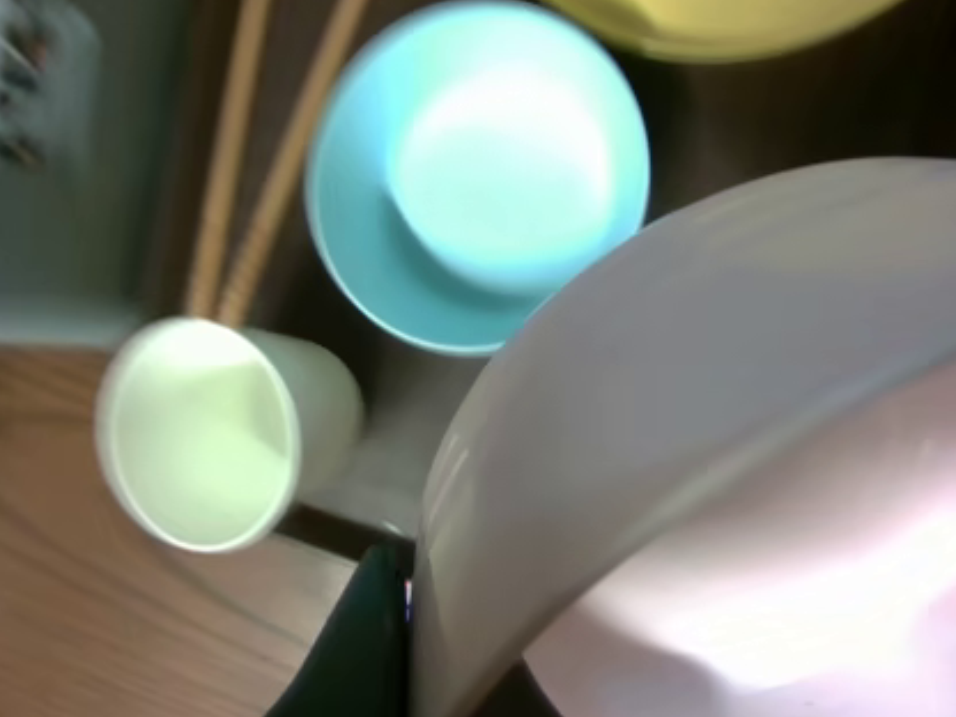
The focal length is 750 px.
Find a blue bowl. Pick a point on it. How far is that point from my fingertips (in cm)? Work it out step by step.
Where the fingertips would meet: at (405, 608), depth: about 9.5 cm
Blue bowl: at (472, 40), depth: about 27.2 cm
Ahead = object depth - fingertip depth = 27.2 - 9.5 = 17.7 cm
Right of the fingertips: about 2.4 cm
Down from the fingertips: about -14.2 cm
Total distance = sqrt(ahead^2 + right^2 + down^2) = sqrt(17.7^2 + 2.4^2 + (-14.2)^2) = 22.8 cm
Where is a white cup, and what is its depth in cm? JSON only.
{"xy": [226, 403], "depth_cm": 30.9}
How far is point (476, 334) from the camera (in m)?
0.27
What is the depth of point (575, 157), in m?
0.29
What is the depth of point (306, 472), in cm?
26.1
